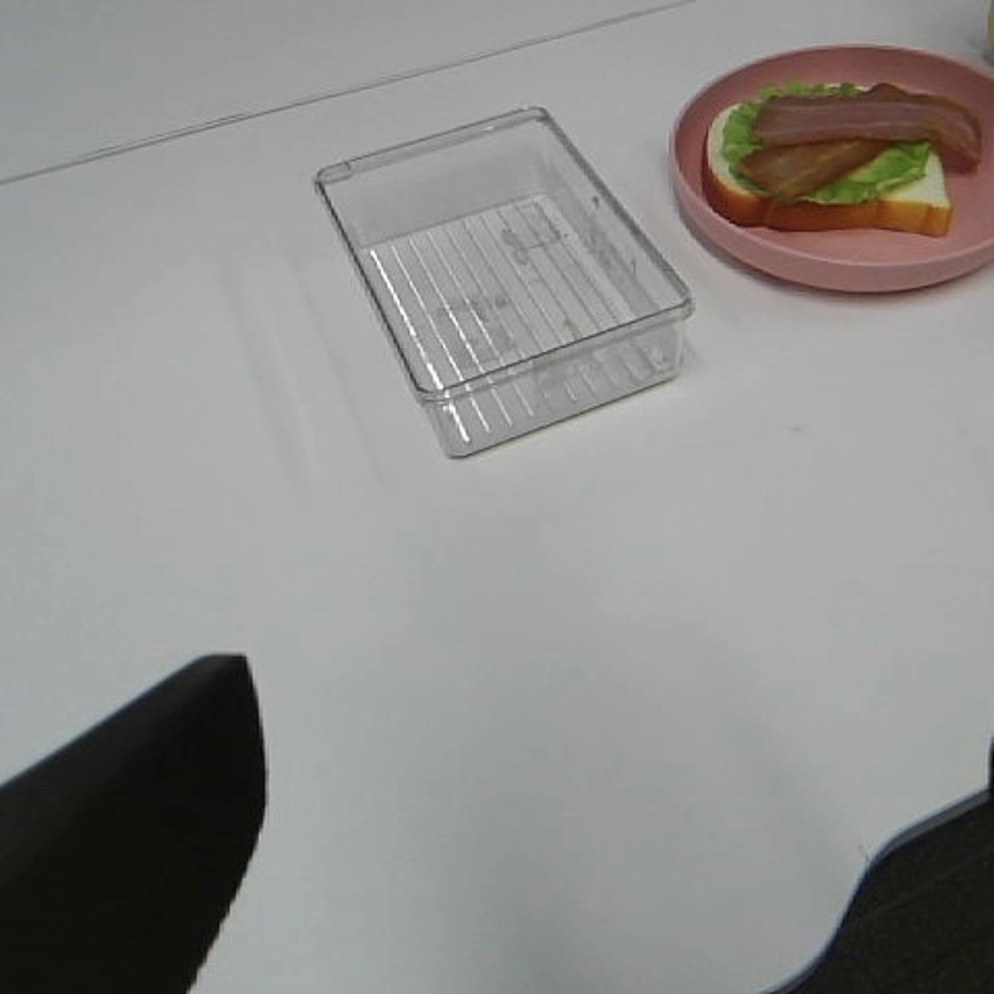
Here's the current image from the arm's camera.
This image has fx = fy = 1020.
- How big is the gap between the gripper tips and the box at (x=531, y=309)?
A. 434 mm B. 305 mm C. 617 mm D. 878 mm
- A.
